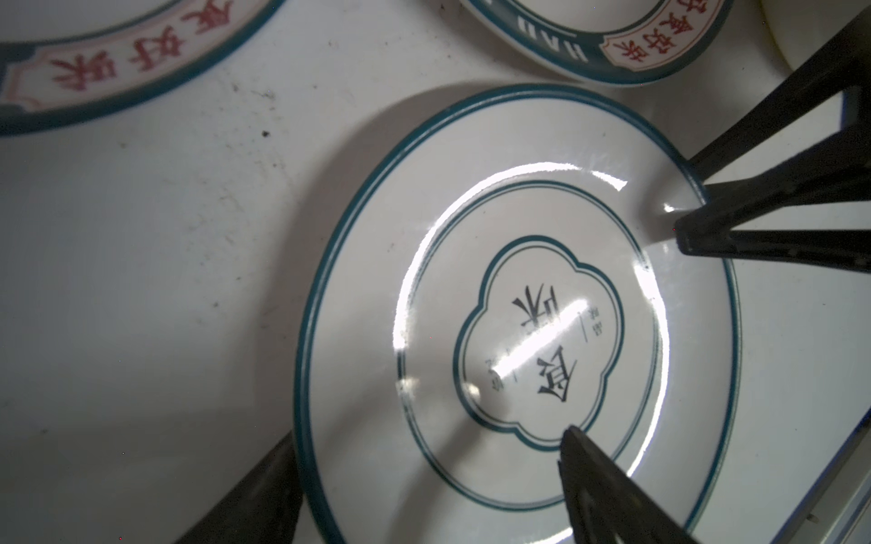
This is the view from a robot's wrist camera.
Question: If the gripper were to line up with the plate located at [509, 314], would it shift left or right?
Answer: right

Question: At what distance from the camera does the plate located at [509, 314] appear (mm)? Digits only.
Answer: 114

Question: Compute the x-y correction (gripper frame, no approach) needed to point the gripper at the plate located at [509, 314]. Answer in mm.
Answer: right by 29 and up by 21

